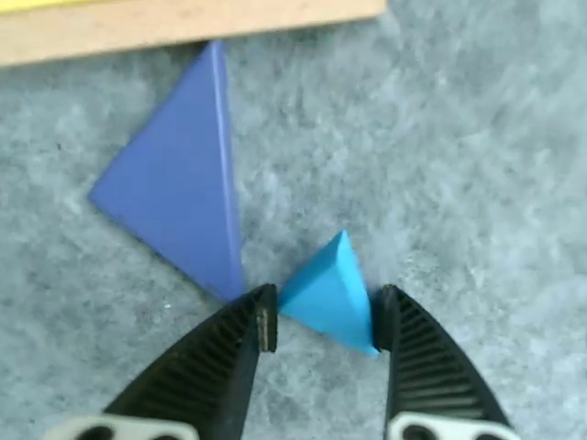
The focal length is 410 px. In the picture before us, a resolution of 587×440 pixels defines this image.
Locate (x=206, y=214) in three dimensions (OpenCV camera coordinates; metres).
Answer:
(-0.024, -0.001, 0.102)

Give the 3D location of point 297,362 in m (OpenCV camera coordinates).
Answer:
(-0.002, 0.042, 0.122)

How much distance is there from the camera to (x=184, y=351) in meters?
0.09

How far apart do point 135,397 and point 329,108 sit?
7.5 centimetres

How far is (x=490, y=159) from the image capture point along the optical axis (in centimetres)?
10.3

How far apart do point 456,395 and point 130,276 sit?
85 mm

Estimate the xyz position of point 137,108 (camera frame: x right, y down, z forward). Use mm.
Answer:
(-40, -27, 99)

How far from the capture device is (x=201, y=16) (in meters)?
0.08

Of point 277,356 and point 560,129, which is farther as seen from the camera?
point 277,356

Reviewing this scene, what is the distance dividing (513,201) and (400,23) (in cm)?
5.3

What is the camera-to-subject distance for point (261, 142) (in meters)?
0.10

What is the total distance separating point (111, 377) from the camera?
12.5 centimetres

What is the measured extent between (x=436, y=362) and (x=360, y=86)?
64mm

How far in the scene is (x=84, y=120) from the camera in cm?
9.9

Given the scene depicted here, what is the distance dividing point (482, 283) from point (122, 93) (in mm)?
105

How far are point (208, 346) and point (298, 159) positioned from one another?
0.05m

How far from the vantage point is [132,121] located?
3.92 inches

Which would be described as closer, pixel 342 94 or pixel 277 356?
pixel 342 94

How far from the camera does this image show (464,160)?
103mm

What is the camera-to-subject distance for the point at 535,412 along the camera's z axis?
0.428 ft
